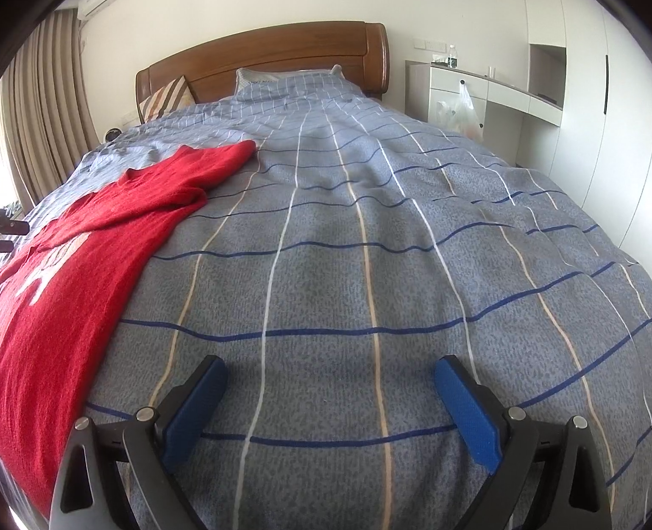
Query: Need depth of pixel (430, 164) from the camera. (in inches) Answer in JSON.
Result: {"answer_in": 8.7}
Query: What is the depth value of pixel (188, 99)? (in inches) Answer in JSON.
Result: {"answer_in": 52.3}
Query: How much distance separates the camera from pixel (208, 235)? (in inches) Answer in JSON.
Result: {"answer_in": 6.2}
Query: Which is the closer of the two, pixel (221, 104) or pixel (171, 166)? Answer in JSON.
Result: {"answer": "pixel (171, 166)"}
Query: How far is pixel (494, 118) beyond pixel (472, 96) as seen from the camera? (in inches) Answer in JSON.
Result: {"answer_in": 16.8}
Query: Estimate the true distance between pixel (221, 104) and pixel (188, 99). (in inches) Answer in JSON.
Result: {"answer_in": 21.7}
